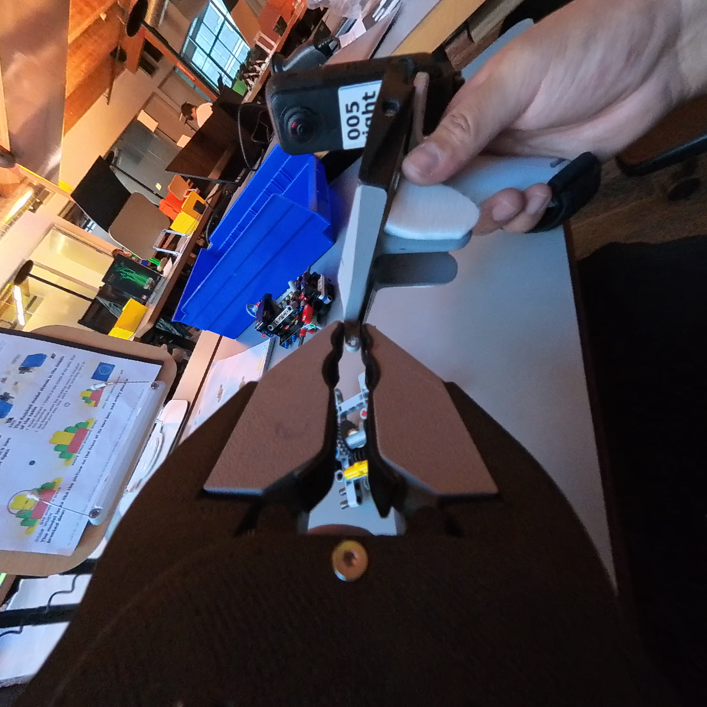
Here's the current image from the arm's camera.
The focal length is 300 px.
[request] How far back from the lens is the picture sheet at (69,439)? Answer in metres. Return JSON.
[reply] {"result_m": 0.445}
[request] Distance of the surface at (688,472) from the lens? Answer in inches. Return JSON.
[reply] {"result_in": 5.1}
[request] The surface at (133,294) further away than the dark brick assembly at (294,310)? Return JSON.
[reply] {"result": true}
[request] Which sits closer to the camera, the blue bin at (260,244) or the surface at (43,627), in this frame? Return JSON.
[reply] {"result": "blue bin at (260,244)"}
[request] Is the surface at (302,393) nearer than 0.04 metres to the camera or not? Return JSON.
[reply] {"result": false}
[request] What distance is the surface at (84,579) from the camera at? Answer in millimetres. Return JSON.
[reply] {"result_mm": 1441}
